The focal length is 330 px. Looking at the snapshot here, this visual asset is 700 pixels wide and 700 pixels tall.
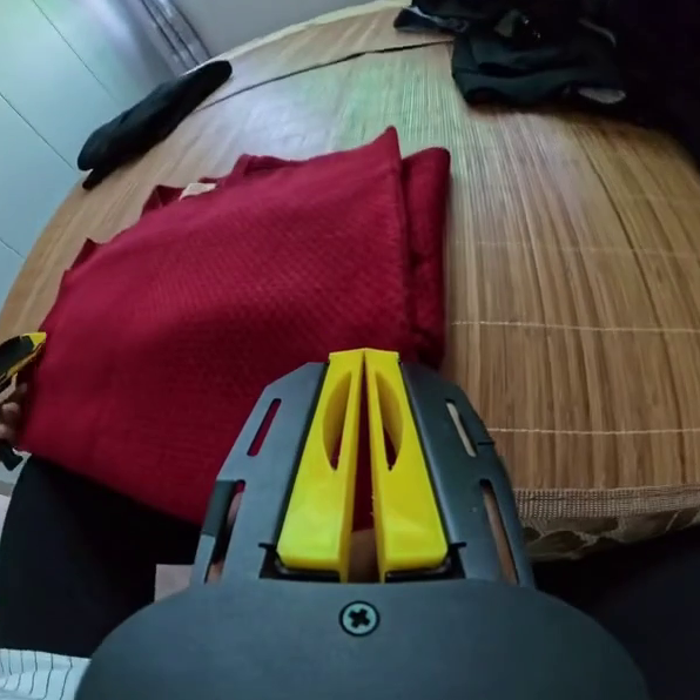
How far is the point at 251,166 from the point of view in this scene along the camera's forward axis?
422mm

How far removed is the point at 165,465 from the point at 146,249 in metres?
0.306

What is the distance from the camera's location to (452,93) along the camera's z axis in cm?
42.2

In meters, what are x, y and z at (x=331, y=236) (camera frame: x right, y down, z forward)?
(-0.016, -0.098, 0.273)

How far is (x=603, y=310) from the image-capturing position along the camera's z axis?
216 mm

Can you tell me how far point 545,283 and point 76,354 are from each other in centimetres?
55.5

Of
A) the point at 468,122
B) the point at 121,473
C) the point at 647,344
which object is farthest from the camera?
the point at 468,122

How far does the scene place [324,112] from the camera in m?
0.503

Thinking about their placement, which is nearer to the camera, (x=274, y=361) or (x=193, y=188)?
(x=274, y=361)

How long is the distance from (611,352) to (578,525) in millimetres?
131

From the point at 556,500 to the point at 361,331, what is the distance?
175mm

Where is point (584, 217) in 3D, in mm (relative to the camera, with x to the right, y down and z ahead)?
(230, -135, 258)

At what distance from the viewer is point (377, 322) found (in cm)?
21.8

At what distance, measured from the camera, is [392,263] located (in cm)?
23.4

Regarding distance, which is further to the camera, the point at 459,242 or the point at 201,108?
the point at 201,108

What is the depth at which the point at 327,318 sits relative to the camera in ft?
0.775

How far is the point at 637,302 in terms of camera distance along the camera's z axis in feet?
0.677

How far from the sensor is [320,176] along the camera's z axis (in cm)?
32.6

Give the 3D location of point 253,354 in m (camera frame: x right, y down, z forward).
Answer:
(-0.078, 0.003, 0.254)

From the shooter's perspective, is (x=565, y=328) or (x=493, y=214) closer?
(x=565, y=328)

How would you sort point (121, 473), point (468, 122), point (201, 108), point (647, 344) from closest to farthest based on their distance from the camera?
point (647, 344)
point (121, 473)
point (468, 122)
point (201, 108)

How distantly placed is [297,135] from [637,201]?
504mm

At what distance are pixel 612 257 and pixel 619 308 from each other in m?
0.056
